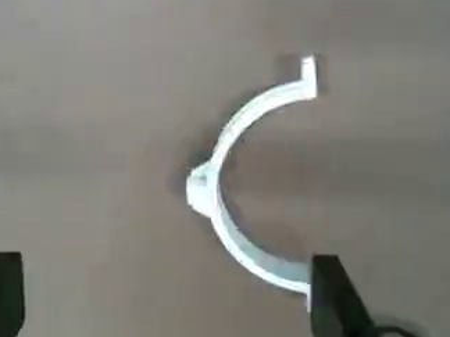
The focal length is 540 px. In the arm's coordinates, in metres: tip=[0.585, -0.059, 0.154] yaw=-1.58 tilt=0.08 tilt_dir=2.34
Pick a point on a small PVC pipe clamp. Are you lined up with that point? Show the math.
Small PVC pipe clamp: at (289, 275)
Spot straight below the gripper: (204, 128)
Offset right in the image ≈ 0.051 m
Offset up in the image ≈ -0.090 m
Image right, in the arm's axes = (cos(yaw), sin(yaw)) = (cos(-1.58), sin(-1.58)) = (-0.009, -1.000)
Image up, in the arm's axes = (-sin(yaw), cos(yaw)) = (1.000, -0.009)
Move = offset right × image right + offset up × image up = 0.051 × (-0.009, -1.000) + (-0.090) × (1.000, -0.009) = (-0.090, -0.050) m
New position = tip + move = (0.585, -0.059) + (-0.090, -0.050) = (0.495, -0.109) m
Length of the move = √((-0.090)² + (-0.050)²) = 0.103 m
Lined up (within 0.02 m)? 0.103 ≥ 0.02, so no
